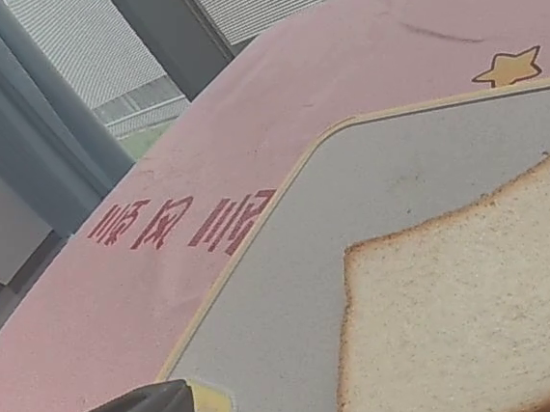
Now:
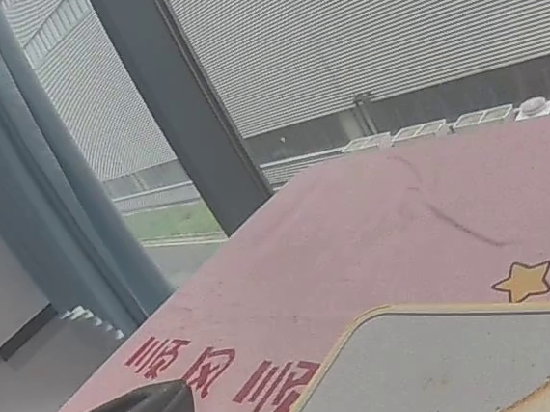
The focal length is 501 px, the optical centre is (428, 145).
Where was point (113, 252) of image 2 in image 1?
[109, 180]
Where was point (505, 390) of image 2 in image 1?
[494, 175]
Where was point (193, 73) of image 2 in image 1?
out of view
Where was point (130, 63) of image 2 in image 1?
out of view
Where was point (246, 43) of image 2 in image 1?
out of view
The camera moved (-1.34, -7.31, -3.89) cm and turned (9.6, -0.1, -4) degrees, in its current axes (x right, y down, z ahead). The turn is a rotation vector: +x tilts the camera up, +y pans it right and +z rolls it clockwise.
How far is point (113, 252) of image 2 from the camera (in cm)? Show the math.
In image 1: (109, 180)
Lens distortion: too large to triangulate
Estimated depth ≈ 160.9 cm
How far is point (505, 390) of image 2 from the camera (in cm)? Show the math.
In image 1: (494, 175)
Lens distortion: too large to triangulate
Estimated depth ≈ 22.8 cm
